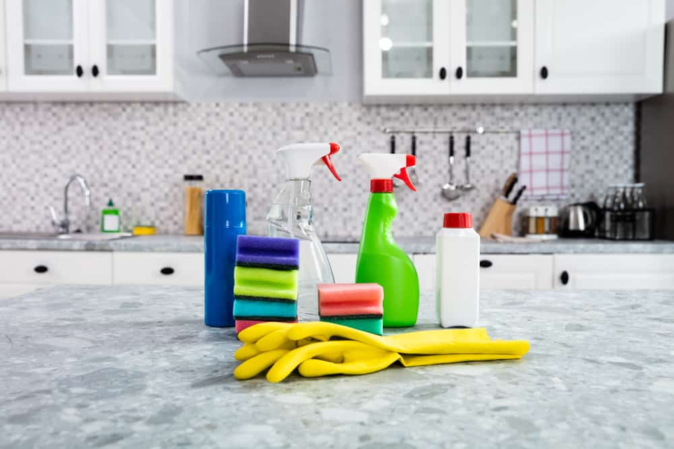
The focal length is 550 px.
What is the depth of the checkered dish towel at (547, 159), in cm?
308.2
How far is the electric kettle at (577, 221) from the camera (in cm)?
299.0
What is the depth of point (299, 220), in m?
0.924
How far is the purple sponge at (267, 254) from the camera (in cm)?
79.6
